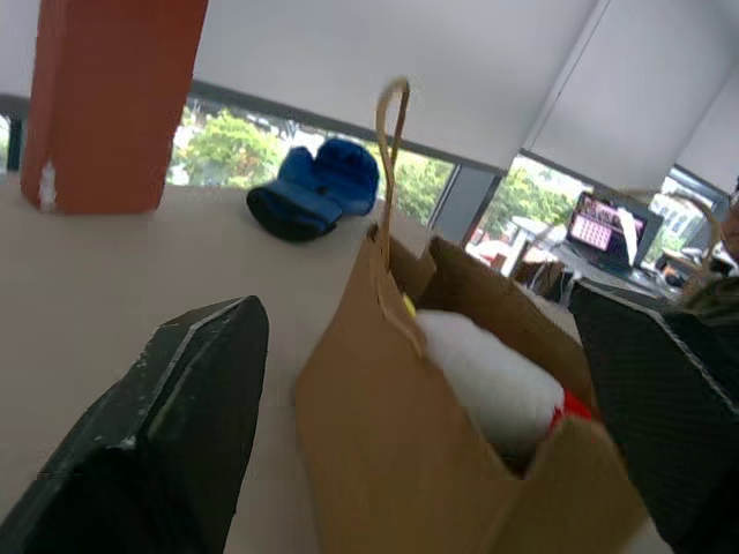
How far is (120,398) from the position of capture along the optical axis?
0.200 ft

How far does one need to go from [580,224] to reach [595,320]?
144.4cm

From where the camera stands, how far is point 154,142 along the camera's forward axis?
46.9cm

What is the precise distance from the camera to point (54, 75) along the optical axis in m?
0.378

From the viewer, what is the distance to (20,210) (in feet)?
1.392

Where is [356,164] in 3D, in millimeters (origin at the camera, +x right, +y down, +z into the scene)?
(-29, -192, 773)

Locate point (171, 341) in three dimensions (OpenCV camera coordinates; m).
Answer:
(-0.032, 0.010, 0.071)

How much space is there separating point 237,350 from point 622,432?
0.071 meters

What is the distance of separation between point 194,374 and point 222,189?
2.224 feet

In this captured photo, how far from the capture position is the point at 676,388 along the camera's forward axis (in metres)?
0.066

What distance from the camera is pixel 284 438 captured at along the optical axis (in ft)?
0.998

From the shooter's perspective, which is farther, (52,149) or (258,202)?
(258,202)

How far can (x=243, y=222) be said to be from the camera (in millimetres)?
610

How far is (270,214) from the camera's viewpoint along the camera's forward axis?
60.1 centimetres

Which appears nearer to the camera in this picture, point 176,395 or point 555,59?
point 176,395

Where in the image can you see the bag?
(392,439)

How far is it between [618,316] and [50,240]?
46.5 centimetres

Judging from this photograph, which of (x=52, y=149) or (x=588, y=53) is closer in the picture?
(x=52, y=149)
